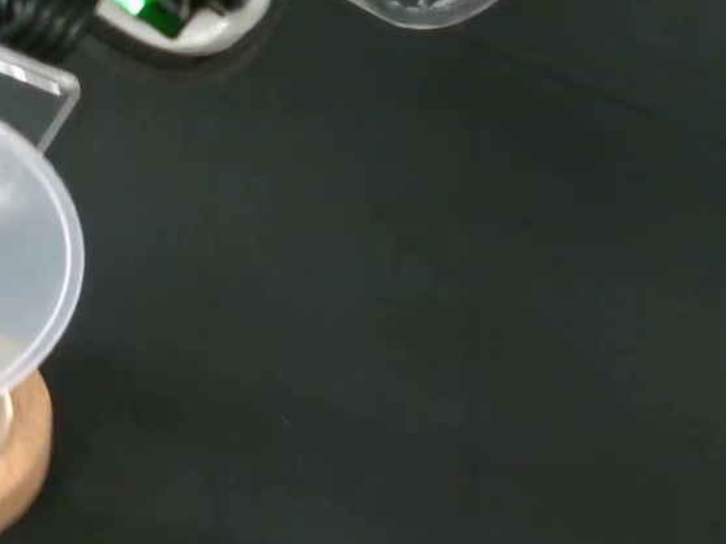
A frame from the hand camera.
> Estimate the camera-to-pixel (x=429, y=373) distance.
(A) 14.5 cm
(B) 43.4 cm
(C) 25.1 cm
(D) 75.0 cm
(B) 43.4 cm
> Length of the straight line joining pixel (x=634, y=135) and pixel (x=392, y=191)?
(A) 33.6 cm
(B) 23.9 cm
(B) 23.9 cm
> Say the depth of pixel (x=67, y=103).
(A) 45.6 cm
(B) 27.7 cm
(A) 45.6 cm
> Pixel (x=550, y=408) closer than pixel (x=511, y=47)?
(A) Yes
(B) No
(A) Yes
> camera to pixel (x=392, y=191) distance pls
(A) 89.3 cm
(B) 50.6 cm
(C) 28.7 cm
(B) 50.6 cm
